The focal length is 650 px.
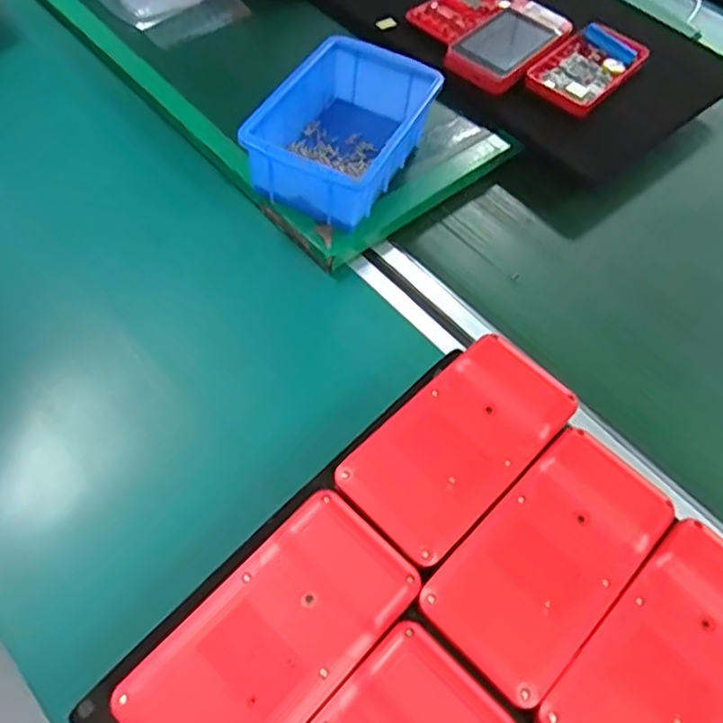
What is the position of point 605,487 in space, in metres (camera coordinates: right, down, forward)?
(0.115, 0.059, 0.305)

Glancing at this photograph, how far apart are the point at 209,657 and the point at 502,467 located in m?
0.15

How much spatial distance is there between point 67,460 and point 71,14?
27.03 inches

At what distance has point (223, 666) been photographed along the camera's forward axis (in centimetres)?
25.6

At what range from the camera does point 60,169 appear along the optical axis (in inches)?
27.70

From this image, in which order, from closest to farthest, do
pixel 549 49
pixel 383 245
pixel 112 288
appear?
1. pixel 383 245
2. pixel 549 49
3. pixel 112 288

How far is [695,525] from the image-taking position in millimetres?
299

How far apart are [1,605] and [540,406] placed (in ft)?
3.35

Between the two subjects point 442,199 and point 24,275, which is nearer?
point 442,199

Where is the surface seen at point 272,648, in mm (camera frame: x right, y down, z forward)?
(-36, 115, 260)

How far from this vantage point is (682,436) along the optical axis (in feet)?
1.80

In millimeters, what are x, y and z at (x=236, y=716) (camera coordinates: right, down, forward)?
(-48, 136, 249)

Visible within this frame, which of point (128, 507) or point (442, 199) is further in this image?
point (128, 507)

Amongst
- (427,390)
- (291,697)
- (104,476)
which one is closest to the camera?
(291,697)

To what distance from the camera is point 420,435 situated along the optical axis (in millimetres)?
313

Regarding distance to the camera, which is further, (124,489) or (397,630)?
(124,489)

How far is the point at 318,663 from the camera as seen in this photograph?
10.19 inches

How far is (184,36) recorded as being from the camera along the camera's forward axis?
589 millimetres

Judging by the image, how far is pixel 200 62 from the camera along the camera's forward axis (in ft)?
2.02

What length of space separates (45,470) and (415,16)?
840 mm

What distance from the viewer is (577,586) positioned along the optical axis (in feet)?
0.92

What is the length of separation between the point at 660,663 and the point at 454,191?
37.0 cm

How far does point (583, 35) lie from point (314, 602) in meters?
0.57
